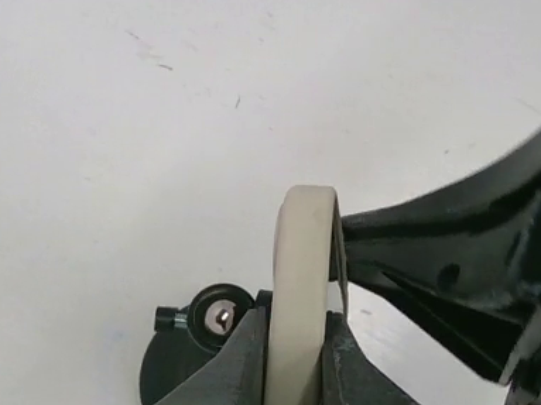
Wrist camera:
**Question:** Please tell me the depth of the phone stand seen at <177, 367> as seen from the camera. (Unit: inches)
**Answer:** 13.2 inches

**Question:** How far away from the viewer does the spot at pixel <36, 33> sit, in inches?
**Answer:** 18.2 inches

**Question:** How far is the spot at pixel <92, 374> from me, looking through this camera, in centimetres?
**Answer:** 35.6 centimetres

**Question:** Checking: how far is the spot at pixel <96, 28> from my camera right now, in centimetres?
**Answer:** 46.5 centimetres

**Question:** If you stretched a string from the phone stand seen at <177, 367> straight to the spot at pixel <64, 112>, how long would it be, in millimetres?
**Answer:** 219 millimetres

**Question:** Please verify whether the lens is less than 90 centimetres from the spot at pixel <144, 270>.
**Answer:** Yes

